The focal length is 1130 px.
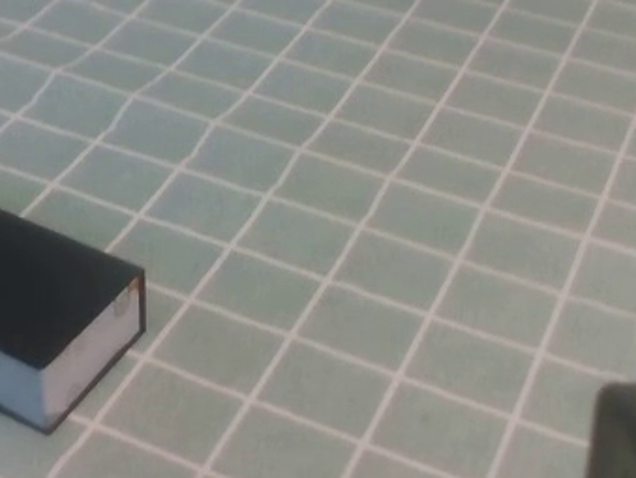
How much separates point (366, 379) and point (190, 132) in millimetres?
196

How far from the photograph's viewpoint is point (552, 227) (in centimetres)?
57.0

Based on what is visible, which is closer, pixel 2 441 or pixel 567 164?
pixel 2 441

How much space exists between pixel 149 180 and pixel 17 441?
0.579 ft

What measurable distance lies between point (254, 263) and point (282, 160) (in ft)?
0.28

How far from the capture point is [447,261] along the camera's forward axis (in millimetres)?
544

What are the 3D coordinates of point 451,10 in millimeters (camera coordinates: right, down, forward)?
(84, -145, 732)

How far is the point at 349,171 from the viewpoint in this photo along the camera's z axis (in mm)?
593

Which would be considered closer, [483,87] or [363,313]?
[363,313]

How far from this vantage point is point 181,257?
53.1cm

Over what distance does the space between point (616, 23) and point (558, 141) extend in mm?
144

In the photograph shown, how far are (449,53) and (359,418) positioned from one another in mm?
300

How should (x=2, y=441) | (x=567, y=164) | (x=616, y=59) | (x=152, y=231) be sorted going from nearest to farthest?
(x=2, y=441) → (x=152, y=231) → (x=567, y=164) → (x=616, y=59)

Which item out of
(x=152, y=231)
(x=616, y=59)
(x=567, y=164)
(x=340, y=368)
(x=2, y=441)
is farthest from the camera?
(x=616, y=59)

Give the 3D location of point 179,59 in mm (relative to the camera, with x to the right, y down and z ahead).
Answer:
(-81, -106, 665)

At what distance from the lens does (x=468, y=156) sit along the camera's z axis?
611mm

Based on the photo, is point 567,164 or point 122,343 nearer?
point 122,343

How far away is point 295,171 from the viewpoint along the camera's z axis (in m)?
0.59

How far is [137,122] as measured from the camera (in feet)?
2.01

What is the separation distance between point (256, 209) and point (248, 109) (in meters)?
0.09

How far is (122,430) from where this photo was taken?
0.45 meters

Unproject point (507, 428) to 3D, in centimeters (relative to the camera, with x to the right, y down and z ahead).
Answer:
(7.7, 7.7, 46.7)

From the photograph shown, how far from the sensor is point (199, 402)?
18.22 inches
